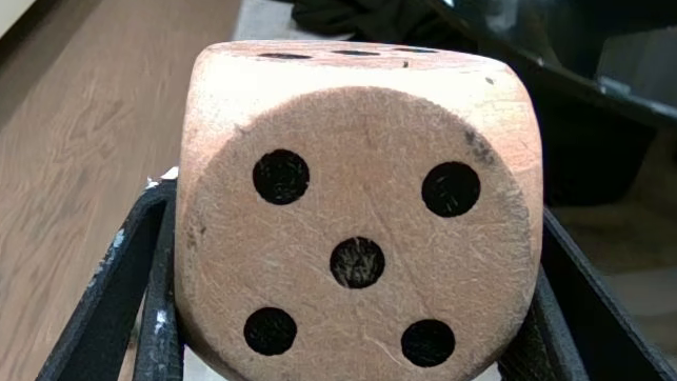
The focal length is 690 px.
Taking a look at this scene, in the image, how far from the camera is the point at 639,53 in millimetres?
675

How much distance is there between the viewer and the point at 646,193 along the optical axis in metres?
1.164

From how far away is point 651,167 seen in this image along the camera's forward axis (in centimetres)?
121.6

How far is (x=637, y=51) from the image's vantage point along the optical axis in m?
0.679

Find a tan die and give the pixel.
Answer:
(359, 227)

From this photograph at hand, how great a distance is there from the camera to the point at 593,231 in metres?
1.089

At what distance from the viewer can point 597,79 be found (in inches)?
25.14

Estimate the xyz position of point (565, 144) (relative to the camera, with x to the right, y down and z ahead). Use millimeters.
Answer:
(321, -64, 1039)

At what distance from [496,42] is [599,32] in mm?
100

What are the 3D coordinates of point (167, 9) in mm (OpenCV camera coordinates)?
(-421, -434, 1658)

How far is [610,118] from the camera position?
1.007 metres

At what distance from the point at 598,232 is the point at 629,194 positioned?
11.6cm

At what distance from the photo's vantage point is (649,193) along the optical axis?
3.819ft

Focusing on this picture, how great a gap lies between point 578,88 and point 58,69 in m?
1.148
